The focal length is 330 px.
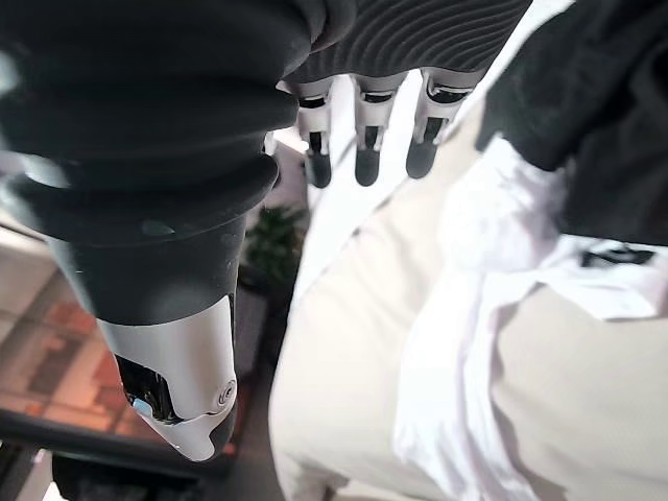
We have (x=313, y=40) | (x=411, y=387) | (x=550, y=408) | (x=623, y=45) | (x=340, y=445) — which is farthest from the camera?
(x=340, y=445)

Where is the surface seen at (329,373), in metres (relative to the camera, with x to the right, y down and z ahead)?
(0.018, 0.190, 0.574)

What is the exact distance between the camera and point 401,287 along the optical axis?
0.45m

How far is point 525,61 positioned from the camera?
267 mm

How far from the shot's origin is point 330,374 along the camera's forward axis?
1.868 ft

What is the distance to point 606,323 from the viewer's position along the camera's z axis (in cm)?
23.6

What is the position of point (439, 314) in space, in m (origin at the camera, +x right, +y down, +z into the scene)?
(0.132, 0.054, 0.358)

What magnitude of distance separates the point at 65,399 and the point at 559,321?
1942 mm

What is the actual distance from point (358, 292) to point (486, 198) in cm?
30.4

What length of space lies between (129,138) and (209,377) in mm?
52

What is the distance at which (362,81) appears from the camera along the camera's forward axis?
0.11 m

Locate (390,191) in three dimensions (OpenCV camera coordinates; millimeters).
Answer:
(126, -130, 571)

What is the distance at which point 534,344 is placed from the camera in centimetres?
28.0

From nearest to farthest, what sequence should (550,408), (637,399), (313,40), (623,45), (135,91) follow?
1. (135,91)
2. (313,40)
3. (623,45)
4. (637,399)
5. (550,408)

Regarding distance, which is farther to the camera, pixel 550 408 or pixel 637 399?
pixel 550 408

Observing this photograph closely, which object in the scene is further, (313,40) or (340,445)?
(340,445)

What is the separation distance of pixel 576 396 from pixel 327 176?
26.1 centimetres

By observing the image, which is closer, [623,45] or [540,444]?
[623,45]

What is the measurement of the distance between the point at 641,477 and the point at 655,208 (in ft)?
0.66

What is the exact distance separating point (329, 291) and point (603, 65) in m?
0.54

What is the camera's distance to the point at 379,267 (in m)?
0.52

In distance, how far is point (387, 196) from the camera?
0.58 metres

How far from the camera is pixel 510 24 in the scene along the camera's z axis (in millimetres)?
85
